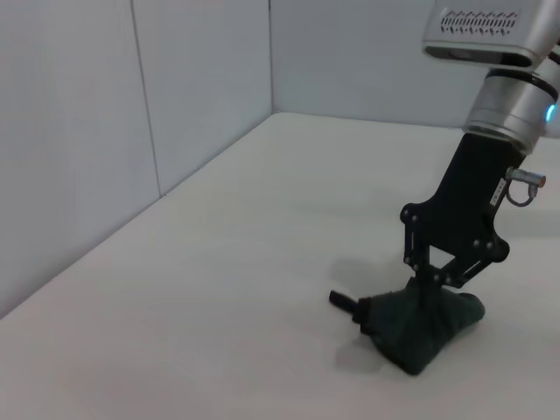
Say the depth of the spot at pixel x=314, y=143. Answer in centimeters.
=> Around 89.5 cm.
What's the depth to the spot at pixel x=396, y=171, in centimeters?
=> Around 79.1 cm.
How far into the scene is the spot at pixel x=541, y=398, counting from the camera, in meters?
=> Around 0.415 m.
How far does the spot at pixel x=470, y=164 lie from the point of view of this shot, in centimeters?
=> Around 42.6 cm.
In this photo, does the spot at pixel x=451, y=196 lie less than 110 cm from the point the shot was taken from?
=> Yes.
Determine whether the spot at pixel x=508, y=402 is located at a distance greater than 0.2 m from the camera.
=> Yes.
